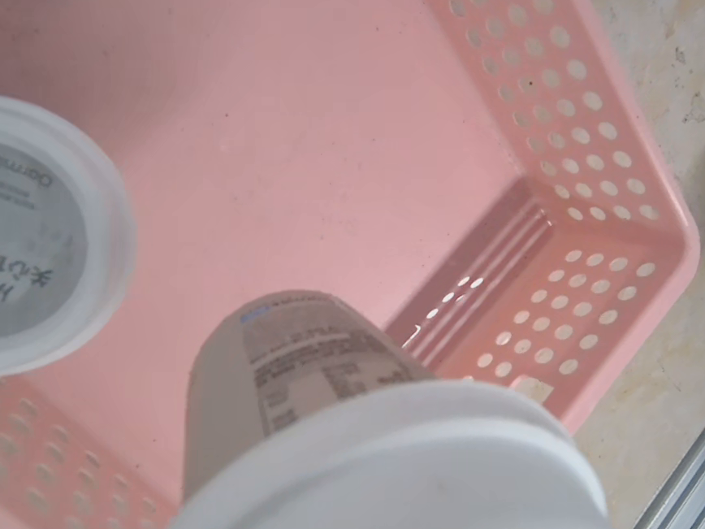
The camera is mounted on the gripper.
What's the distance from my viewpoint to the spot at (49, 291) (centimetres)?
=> 15.6 centimetres
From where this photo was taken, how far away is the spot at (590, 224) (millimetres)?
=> 280 millimetres
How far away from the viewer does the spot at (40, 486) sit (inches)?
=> 6.7 inches
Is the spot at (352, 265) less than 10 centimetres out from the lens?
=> no
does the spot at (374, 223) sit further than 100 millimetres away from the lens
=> yes
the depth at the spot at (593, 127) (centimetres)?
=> 23.3 centimetres
